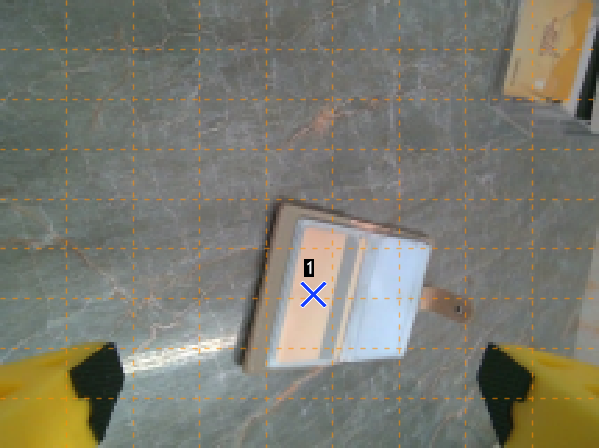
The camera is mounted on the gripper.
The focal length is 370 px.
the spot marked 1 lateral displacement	0.9 centimetres right
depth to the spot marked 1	23.3 centimetres
